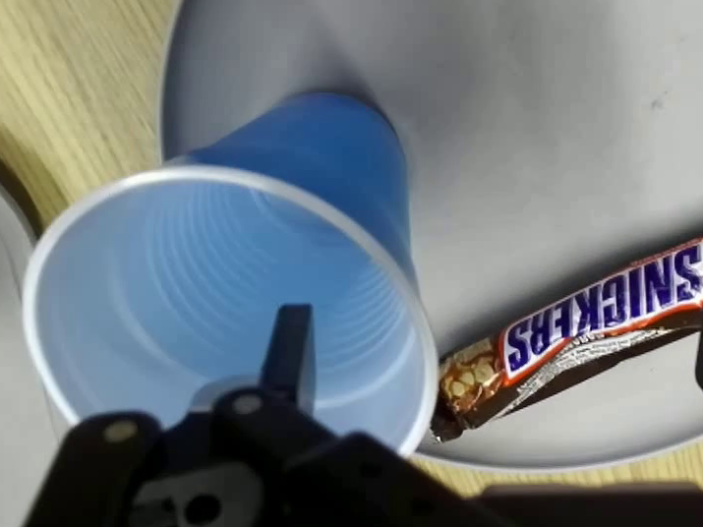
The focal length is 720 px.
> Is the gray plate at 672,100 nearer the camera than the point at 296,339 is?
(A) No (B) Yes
(A)
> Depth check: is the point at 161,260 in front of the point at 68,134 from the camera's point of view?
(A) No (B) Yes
(B)
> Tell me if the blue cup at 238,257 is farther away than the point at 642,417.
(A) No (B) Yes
(A)
